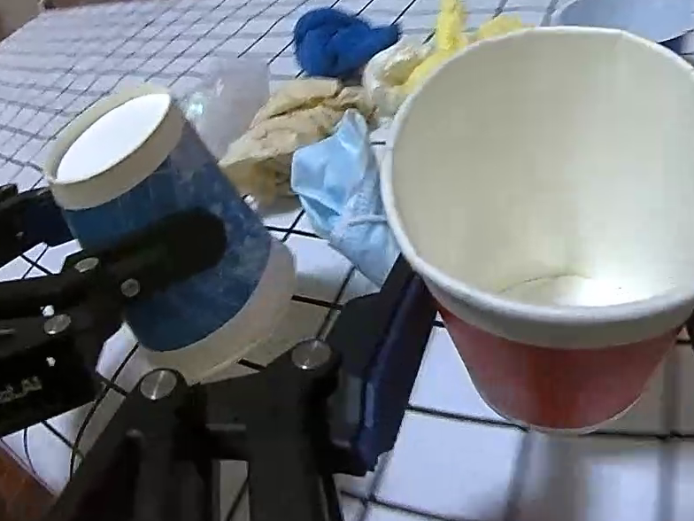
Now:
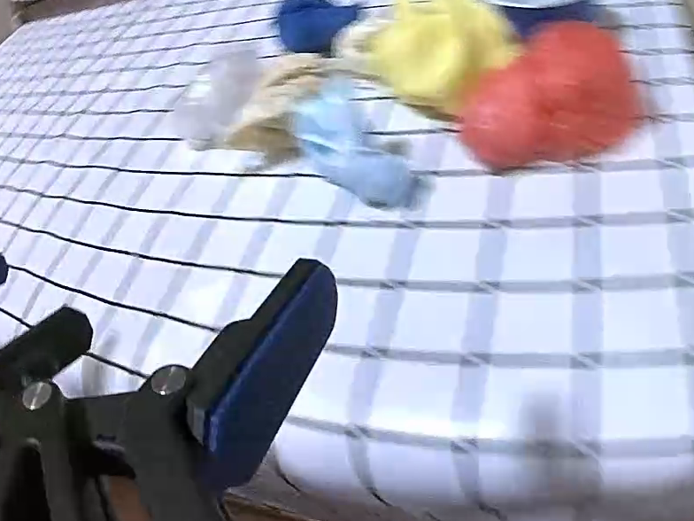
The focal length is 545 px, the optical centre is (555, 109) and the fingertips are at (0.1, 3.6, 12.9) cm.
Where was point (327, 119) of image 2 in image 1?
[332, 169]
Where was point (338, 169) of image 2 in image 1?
[336, 237]
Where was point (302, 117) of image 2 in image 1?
[302, 164]
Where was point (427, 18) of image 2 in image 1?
[475, 48]
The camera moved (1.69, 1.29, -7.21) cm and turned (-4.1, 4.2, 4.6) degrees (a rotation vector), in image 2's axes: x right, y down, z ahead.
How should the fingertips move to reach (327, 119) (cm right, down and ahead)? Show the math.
Match in image 1: (332, 169)
Lens distortion: large, but it mostly cancels out here
Without the rotation = (332, 169) rotated by (4.1, -4.2, -4.6) degrees = (290, 151)
Disparity in x = 290 - 327 = -37 px
Pixels from centre = 290 - 555 = -265 px
Depth = (focal length · move right - pixels from centre · move ahead) / disparity = (545 · 1.69 - (-265) · (-7.21)) / (-37) = (921.05 - 1910.65) / (-37) = -989.6 / (-37) = 26.7 cm
Right of the camera ≈ -11.9 cm
Down from the camera ≈ 0.5 cm
Offset = (right, down, depth) - fingertips = (-11.9, 0.5, 26.7) - (0.1, 3.6, 12.9) = (-12.0, -3.1, 13.8) cm
Between the fingers? no
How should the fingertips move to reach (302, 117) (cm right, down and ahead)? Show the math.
Match in image 1: (302, 164)
Lens distortion: large, but it mostly cancels out here
Without the rotation = (302, 164) rotated by (4.1, -4.2, -4.6) degrees = (257, 149)
Disparity in x = 257 - 302 = -45 px
Pixels from centre = 257 - 555 = -298 px
Depth = (focal length · move right - pixels from centre · move ahead) / disparity = (545 · 1.69 - (-298) · (-7.21)) / (-45) = (921.05 - 2148.58) / (-45) = -1227.53 / (-45) = 27.3 cm
Right of the camera ≈ -13.7 cm
Down from the camera ≈ 0.5 cm
Offset = (right, down, depth) - fingertips = (-13.7, 0.5, 27.3) - (0.1, 3.6, 12.9) = (-13.8, -3.1, 14.4) cm
Between the fingers? no
